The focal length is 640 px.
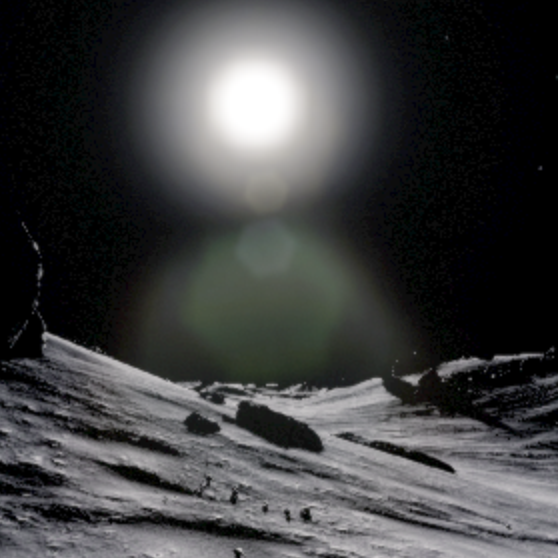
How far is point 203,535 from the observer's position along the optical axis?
357 cm

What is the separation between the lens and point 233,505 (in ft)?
15.2

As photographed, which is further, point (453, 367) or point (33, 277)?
point (453, 367)

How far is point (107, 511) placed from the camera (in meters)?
3.69

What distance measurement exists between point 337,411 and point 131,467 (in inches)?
2180

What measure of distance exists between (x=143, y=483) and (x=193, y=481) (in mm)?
549

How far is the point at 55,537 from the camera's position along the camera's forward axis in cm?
306

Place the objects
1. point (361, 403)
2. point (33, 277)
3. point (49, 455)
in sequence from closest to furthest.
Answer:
point (49, 455) < point (33, 277) < point (361, 403)

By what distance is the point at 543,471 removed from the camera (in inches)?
1144

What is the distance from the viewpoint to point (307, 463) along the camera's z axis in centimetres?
723

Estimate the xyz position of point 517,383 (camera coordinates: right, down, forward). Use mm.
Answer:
(20014, 8753, 55662)

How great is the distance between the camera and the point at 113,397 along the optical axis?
301 inches

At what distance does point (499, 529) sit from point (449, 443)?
108 ft

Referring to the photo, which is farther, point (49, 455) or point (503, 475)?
point (503, 475)

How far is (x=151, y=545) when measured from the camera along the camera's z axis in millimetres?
3209

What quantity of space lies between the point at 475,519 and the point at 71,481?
4.52 meters

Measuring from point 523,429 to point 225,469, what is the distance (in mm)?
39339

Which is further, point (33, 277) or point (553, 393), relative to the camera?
point (553, 393)

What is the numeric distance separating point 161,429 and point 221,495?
191 cm

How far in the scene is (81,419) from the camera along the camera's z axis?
19.7 ft

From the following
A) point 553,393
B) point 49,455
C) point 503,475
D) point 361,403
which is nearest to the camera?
point 49,455

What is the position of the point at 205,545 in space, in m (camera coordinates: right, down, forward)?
(-0.38, 1.34, 3.38)

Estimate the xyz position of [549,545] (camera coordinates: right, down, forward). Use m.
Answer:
(2.41, 2.38, 6.07)
